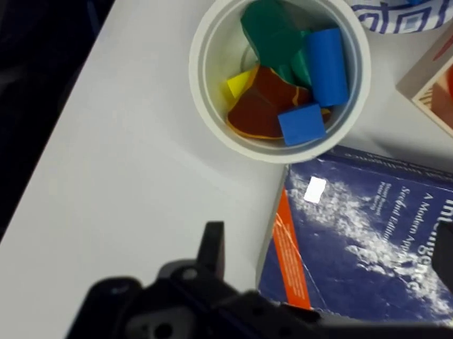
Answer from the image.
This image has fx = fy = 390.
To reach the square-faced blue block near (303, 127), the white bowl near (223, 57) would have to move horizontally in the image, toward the right.
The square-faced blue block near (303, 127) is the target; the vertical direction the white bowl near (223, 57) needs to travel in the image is down.
